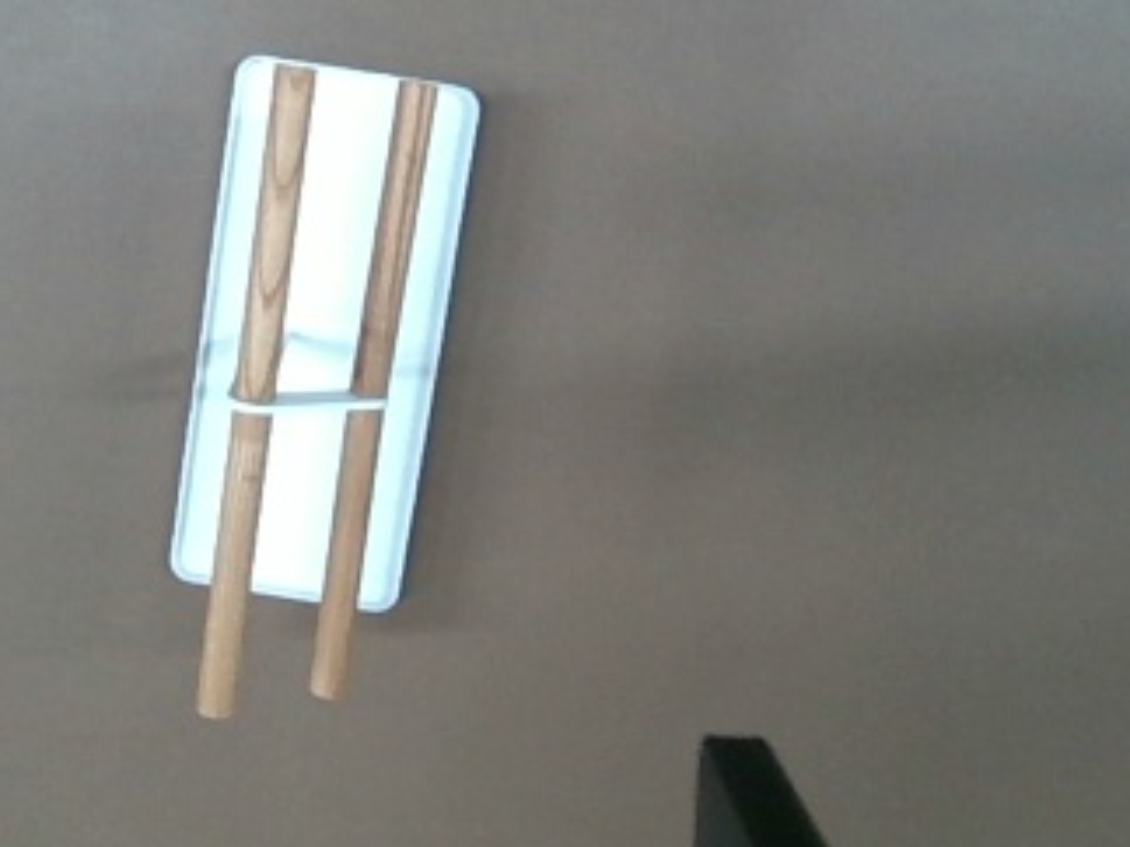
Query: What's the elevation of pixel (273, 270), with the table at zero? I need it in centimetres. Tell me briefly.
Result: It's 12.7 cm up.
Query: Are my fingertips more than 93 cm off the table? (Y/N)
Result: N
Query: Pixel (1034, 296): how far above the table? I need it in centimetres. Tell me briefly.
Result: It's 0.0 cm up.
